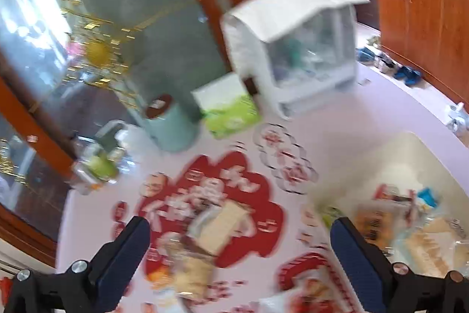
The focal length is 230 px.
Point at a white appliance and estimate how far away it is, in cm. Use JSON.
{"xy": [291, 37], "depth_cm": 41.3}
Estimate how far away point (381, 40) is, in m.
1.66
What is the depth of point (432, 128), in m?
0.40
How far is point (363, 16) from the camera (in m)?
2.19
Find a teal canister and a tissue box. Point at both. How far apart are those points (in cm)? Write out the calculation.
Teal canister: pixel (167, 124), depth ≈ 54.9 cm
Tissue box: pixel (230, 111), depth ≈ 55.8 cm
Offset across the image ≈ 15.8 cm
Depth offset = 55.8 - 54.9 = 0.9 cm
Straight-line distance = sqrt(offset across the image^2 + depth offset^2) = sqrt(15.8^2 + 0.9^2) = 15.8 cm
